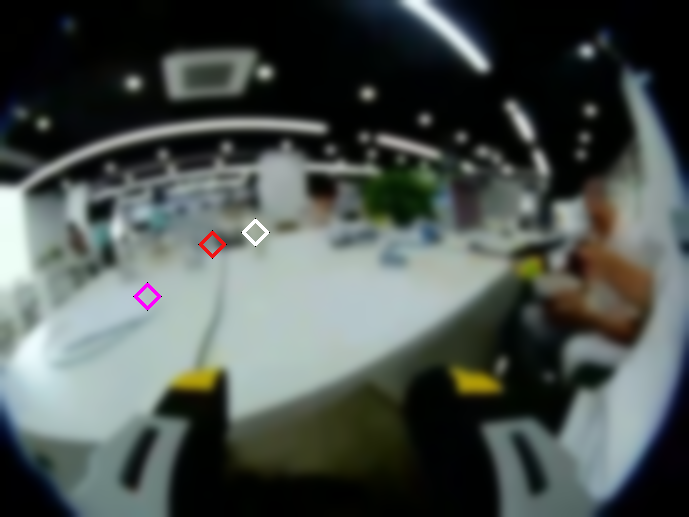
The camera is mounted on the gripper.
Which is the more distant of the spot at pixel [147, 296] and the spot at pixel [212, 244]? The spot at pixel [212, 244].
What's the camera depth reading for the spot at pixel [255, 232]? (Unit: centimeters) 69.8cm.
